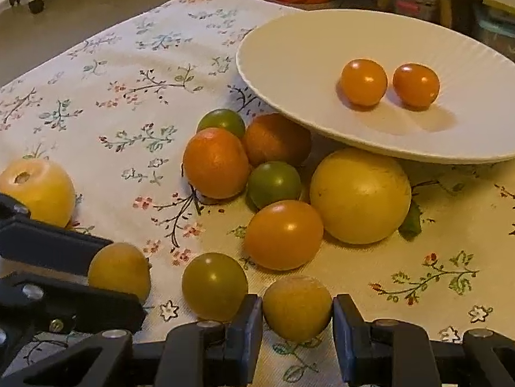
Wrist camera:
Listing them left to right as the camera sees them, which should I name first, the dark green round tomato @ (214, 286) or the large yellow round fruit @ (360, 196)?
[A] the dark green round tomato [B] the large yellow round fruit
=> A
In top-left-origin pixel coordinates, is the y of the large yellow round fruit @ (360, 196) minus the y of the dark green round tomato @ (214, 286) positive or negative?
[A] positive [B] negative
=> B
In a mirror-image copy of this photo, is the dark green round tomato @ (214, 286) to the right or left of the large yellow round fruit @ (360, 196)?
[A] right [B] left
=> A
